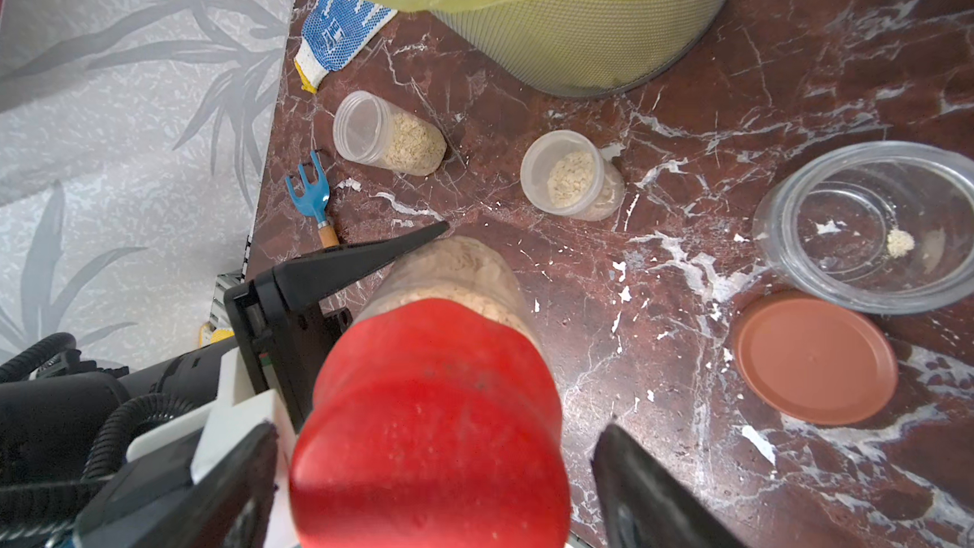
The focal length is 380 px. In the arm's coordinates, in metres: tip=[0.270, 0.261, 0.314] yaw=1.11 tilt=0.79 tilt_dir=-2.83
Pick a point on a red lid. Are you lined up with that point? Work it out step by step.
Red lid: at (431, 468)
Going straight down, the gripper lands at: (435, 440)
Error right in the picture: about 0.012 m
Error up in the picture: about 0.004 m
Picture right, in the arm's axes = (cos(yaw), sin(yaw)) = (cos(1.11), sin(1.11)) = (0.445, 0.896)
Picture up, in the arm's axes = (-sin(yaw), cos(yaw)) = (-0.896, 0.445)
Move = error right * picture right + error up * picture up = 0.012 * (0.445, 0.896) + 0.004 * (-0.896, 0.445) = (0.002, 0.013) m
Target = tip + move = (0.270, 0.261) + (0.002, 0.013) = (0.272, 0.274) m
Length of the move = sqrt(0.002^2 + 0.013^2) = 0.013 m
Lined up (within 0.02 m)? 0.013 < 0.02, so yes
